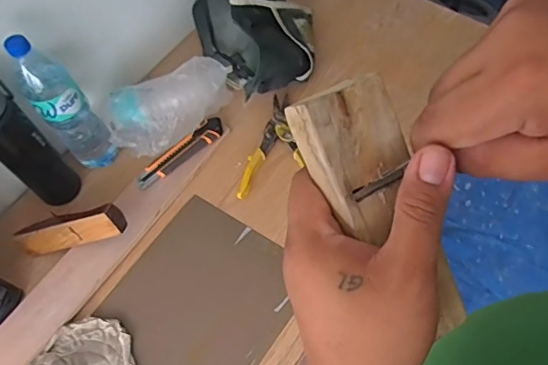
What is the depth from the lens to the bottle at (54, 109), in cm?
77.9
